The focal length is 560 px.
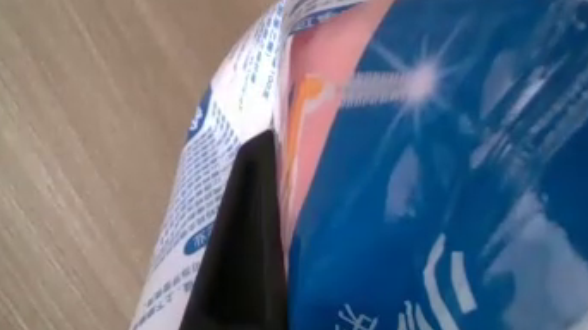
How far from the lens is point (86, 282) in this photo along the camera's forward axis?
0.368m

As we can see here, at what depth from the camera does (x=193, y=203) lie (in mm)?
125

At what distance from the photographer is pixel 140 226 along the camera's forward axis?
400 millimetres

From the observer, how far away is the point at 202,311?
0.076m

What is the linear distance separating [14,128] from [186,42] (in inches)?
6.11

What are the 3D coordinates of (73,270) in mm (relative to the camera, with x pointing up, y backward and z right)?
(-70, -364, -147)

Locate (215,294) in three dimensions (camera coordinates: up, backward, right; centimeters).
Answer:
(-1.8, -7.8, -1.1)

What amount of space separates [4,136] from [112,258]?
0.353 ft

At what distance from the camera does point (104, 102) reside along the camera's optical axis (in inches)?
15.73

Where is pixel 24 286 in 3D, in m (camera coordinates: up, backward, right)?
(-0.077, -0.343, -0.170)

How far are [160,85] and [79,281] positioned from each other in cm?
15.9

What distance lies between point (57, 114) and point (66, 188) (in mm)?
51

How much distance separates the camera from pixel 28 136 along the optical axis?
36.2 cm

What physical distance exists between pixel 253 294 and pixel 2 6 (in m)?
0.366

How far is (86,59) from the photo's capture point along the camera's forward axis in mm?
398

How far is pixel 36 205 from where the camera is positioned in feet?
1.170

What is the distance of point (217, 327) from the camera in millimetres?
73
